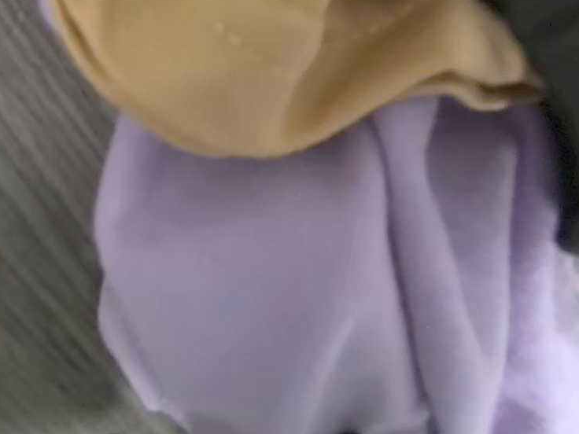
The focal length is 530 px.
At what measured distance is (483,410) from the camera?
0.089 m

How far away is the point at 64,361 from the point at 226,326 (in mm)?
43

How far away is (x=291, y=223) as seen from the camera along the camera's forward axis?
7.0cm

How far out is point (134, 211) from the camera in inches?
2.78

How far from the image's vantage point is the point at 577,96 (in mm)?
72

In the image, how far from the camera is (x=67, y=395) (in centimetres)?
10.0

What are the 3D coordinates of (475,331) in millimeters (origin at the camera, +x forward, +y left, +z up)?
(86, -27, -16)

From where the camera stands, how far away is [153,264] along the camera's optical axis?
0.072 m

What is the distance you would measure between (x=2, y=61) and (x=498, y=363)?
0.092 m

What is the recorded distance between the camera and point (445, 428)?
8.8 centimetres

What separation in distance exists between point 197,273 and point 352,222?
0.071ft

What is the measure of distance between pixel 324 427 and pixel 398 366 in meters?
0.014

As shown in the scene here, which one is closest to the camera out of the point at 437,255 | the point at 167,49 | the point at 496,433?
the point at 167,49

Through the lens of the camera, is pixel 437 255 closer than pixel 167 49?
No

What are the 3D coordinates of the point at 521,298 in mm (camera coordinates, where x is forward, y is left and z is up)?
(94, -37, -12)

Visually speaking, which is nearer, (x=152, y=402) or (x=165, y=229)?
(x=165, y=229)

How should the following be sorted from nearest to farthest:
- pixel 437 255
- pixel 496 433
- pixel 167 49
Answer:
pixel 167 49 → pixel 437 255 → pixel 496 433

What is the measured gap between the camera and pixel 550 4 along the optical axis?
6.6 centimetres

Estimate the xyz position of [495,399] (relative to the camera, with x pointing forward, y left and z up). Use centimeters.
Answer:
(9.1, -3.2, -2.7)

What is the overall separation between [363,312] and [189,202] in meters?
0.028

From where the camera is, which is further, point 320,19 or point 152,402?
point 152,402

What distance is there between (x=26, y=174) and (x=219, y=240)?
0.135 feet

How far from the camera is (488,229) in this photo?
0.283 feet
